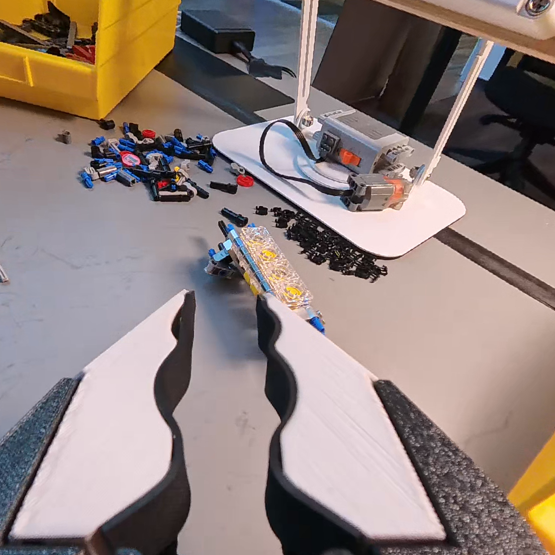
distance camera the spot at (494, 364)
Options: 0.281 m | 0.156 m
0.281 m
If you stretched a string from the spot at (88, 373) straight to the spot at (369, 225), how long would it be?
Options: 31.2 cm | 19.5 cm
31.2 cm
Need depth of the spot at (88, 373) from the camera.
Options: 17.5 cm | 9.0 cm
9.0 cm
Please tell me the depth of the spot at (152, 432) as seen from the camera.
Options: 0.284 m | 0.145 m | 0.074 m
0.074 m
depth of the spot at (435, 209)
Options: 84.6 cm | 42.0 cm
42.0 cm
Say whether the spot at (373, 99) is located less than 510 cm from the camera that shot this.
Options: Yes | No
Yes
